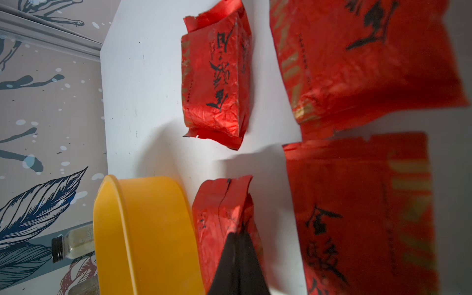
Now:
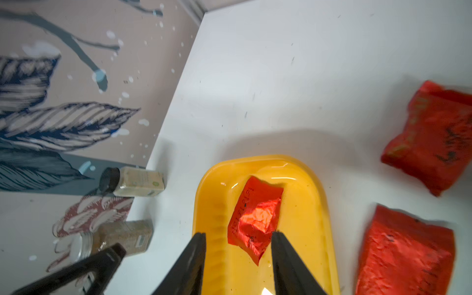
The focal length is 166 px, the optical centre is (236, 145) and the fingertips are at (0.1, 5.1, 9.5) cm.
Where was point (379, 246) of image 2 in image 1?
[200, 240]
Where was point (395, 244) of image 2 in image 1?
[208, 228]
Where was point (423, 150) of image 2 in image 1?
[196, 105]
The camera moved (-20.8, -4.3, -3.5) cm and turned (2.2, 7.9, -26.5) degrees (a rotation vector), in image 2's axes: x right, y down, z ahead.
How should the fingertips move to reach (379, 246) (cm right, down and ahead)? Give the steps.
Same point in image 1: (200, 240)
Lens distortion: small
Without the rotation = (200, 240) rotated by (-2.2, -7.9, 26.5) degrees = (131, 221)
Shift in x = 131 - 379 = -248 px
Pixels from centre = 131 - 236 = -105 px
Depth = (focal length × move right - pixels from centre × move ahead) / shift = (166 × (-20.8) - (-105) × (-3.5)) / (-248) = (-3452.8 - 367.5) / (-248) = -3820.3 / (-248) = 15.4 cm
Right of the camera ≈ 13.3 cm
Down from the camera ≈ 8.8 cm
Offset = (right, down, depth) - fingertips = (13.3, 8.8, 15.4) - (0.1, 5.1, 9.5) = (13.2, 3.7, 5.9) cm
If I closed now, would that point be between the fingertips? no
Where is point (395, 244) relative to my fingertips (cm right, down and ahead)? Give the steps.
Same point in image 1: (208, 228)
Lens distortion: small
Without the rotation = (208, 228) rotated by (-2.2, -7.9, 26.5) degrees = (145, 212)
Shift in x = 145 - 395 = -250 px
Pixels from centre = 145 - 236 = -91 px
Depth = (focal length × move right - pixels from centre × move ahead) / shift = (166 × (-20.8) - (-91) × (-3.5)) / (-250) = (-3452.8 - 318.5) / (-250) = -3771.3 / (-250) = 15.1 cm
Right of the camera ≈ 14.5 cm
Down from the camera ≈ 8.4 cm
Offset = (right, down, depth) - fingertips = (14.5, 8.4, 15.1) - (0.1, 5.1, 9.5) = (14.4, 3.3, 5.6) cm
If I closed now, would that point be between the fingertips? no
